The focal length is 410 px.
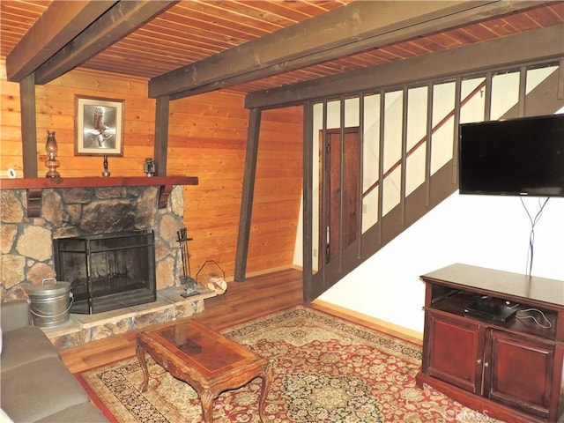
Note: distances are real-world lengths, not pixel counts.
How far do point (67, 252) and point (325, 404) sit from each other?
267cm

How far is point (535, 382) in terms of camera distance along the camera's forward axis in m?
2.42

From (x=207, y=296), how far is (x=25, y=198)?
1.92 metres

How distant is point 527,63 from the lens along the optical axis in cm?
280

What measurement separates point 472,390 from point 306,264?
7.36 feet

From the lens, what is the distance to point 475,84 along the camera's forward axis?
371 cm

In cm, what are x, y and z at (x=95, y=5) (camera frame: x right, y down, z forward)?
(-82, -91, 182)

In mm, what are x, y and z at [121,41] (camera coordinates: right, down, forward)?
(-1151, -1214, 2939)

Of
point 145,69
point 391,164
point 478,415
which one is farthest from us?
point 391,164

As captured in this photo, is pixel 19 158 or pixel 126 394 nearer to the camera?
pixel 126 394

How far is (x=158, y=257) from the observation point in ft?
14.4

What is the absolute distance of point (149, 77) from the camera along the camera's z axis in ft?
13.3

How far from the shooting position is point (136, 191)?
418 centimetres

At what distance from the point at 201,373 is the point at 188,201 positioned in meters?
2.93

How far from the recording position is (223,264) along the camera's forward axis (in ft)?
17.8

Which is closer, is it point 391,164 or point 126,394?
point 126,394

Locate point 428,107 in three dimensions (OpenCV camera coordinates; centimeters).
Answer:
(124, -88, 346)

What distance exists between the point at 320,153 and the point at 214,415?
11.7ft

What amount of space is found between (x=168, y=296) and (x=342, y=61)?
2858 millimetres

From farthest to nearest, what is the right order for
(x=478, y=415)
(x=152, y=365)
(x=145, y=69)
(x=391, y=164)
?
(x=391, y=164)
(x=145, y=69)
(x=152, y=365)
(x=478, y=415)

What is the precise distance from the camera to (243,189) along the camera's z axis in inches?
210

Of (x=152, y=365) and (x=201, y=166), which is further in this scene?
(x=201, y=166)

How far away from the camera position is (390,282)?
3.95m
